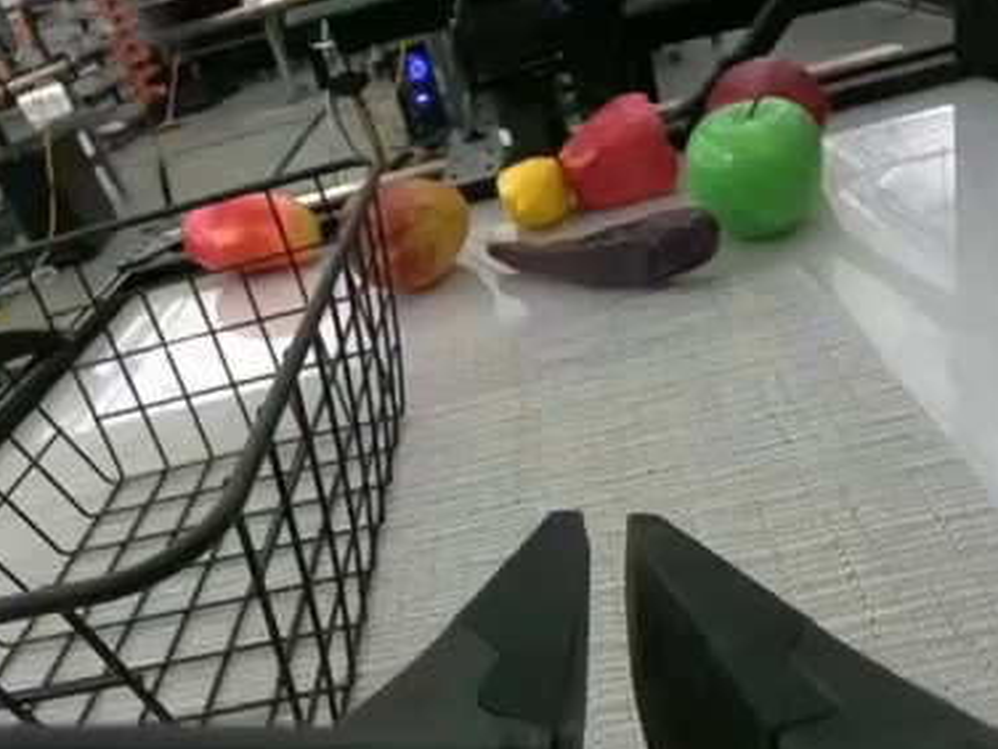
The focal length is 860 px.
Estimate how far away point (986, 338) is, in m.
0.33
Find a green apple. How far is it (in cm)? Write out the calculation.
Location: (752, 150)
Edges: (686, 167), (818, 167)
Size in the image = 818 - 686 = 132 px
Physical size ≈ 7.1 cm
Distance = focal length * physical size / size in the image = 860 * 7.1 / 132 = 46.3 cm
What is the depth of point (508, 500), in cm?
31.7
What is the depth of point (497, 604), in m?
0.08
